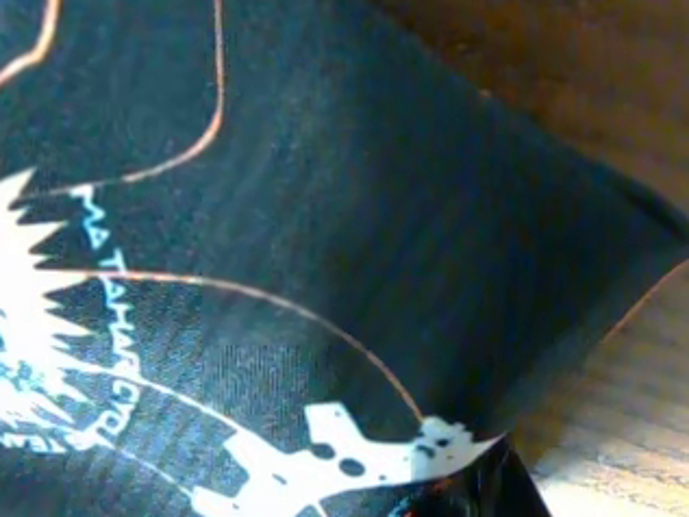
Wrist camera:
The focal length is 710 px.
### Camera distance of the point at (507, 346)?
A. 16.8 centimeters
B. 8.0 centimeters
B

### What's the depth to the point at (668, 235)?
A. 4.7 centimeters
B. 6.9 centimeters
B

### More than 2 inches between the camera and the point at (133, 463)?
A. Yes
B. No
A

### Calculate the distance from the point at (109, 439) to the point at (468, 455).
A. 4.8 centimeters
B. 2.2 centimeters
A

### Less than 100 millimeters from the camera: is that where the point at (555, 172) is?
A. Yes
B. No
A

